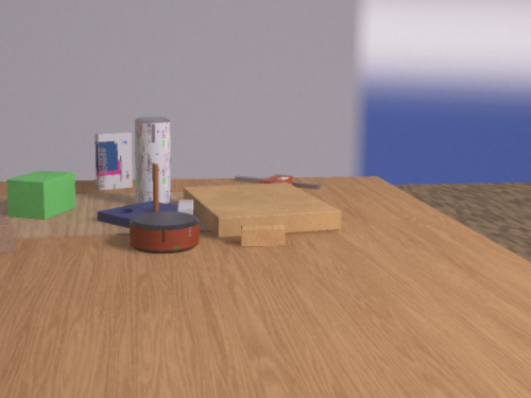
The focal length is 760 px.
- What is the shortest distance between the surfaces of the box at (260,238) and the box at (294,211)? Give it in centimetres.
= 2.2
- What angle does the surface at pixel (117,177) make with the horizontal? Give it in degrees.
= 90
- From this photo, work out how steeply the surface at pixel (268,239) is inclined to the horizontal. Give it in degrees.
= 90
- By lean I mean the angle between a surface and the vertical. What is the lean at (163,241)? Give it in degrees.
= 0
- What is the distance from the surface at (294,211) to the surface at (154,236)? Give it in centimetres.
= 20.7
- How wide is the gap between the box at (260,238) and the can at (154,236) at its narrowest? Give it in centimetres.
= 5.2
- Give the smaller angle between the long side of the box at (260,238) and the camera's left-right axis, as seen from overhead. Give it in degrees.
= 4
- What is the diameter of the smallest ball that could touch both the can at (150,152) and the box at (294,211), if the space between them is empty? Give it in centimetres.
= 1.9
